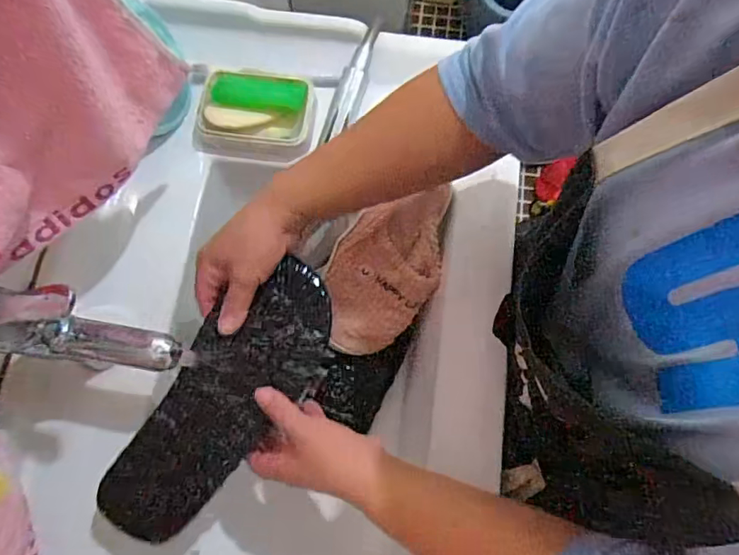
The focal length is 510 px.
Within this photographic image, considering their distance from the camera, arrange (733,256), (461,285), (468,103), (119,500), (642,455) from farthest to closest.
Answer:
(461,285) > (119,500) > (468,103) > (642,455) > (733,256)

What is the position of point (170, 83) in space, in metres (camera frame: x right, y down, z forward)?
(-0.168, -0.163, 0.428)

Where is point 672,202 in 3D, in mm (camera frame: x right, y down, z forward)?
(130, -32, 218)

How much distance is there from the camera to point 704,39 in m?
0.211

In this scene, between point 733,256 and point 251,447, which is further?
point 251,447

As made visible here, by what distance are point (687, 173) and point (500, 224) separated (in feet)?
1.005

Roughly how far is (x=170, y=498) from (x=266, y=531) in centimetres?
17.2

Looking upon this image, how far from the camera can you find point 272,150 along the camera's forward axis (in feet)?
1.852

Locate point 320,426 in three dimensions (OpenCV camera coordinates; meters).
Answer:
(-0.040, 0.120, 0.408)

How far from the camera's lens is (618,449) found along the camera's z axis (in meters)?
0.267

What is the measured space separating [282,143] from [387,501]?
38.3cm

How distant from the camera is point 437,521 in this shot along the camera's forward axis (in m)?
0.353

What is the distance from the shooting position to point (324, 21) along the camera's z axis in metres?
0.576

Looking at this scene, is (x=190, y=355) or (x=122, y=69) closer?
(x=122, y=69)

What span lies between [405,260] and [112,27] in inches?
13.32

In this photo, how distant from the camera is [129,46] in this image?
14.90 inches

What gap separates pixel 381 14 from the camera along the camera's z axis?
4.915 feet

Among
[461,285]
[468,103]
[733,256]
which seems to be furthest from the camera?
[461,285]

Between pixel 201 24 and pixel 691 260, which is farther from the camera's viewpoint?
pixel 201 24

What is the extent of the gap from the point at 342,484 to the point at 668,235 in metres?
0.278

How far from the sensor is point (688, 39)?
0.216m

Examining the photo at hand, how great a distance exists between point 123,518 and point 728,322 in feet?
1.445

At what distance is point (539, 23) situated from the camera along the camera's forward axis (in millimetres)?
310
